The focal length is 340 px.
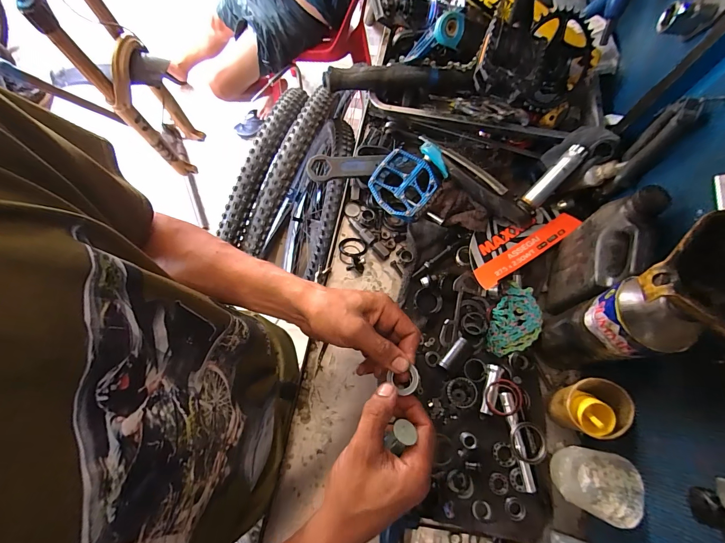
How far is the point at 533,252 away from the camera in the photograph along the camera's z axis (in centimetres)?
54.7

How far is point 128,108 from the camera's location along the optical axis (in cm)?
88.3

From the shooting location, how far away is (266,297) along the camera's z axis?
363 mm

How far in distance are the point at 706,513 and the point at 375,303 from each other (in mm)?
296

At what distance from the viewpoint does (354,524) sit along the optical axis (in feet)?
0.87

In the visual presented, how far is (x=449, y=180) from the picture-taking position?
1.890 feet

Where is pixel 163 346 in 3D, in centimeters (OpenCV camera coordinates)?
(-15.3, 5.8, 25.9)

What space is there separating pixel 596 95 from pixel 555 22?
15.5 centimetres

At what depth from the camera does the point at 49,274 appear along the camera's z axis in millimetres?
185

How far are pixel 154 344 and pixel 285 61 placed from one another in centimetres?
133.8

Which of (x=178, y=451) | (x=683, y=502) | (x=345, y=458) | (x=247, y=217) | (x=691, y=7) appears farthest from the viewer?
(x=247, y=217)

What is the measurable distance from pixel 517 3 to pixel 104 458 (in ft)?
1.90

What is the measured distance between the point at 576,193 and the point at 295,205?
3.039 feet

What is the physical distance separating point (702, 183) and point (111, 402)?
59.8cm

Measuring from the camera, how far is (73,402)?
0.18 m

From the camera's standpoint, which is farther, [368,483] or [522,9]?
[522,9]

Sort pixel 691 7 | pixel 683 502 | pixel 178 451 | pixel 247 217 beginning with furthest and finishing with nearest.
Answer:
pixel 247 217
pixel 691 7
pixel 683 502
pixel 178 451

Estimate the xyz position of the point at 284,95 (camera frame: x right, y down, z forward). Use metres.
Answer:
(-0.218, -0.492, 0.942)

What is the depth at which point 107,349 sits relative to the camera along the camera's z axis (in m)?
0.21

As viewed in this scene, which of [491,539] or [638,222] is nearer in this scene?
[638,222]

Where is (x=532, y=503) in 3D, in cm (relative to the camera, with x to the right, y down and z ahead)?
(22.9, 31.2, 45.3)

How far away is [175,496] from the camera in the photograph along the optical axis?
241 mm

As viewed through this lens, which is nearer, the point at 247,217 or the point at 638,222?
the point at 638,222
